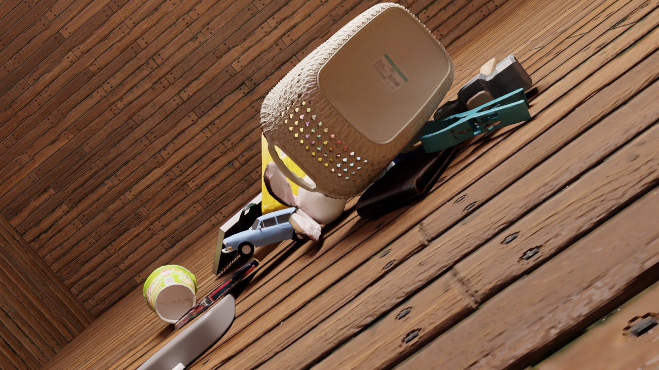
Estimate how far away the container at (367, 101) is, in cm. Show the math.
Edges: (283, 174), (428, 29)
Physical size across the view ≈ 26.3 cm
Size in the image = √((428 - 283)² + (174 - 29)²) = 205 px
Focal length ≈ 470 px
Distance = focal length × physical size / size in the image = 470 × 26.3 / 205 = 60.3 cm
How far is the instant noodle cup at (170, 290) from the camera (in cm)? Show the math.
Edges: (170, 264), (170, 323)
Physical size across the view ≈ 10.7 cm
Size in the image = 323 - 264 = 59 px
Distance = focal length × physical size / size in the image = 470 × 10.7 / 59 = 85.2 cm
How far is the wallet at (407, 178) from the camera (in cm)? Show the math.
Edges: (356, 205), (457, 149)
Physical size across the view ≈ 13.9 cm
Size in the image = √((457 - 356)² + (205 - 149)²) = 115 px
Distance = focal length × physical size / size in the image = 470 × 13.9 / 115 = 56.8 cm
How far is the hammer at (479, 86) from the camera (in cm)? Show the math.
Edges: (434, 113), (532, 79)
Physical size across the view ≈ 15.6 cm
Size in the image = √((532 - 434)² + (113 - 79)²) = 104 px
Distance = focal length × physical size / size in the image = 470 × 15.6 / 104 = 70.5 cm
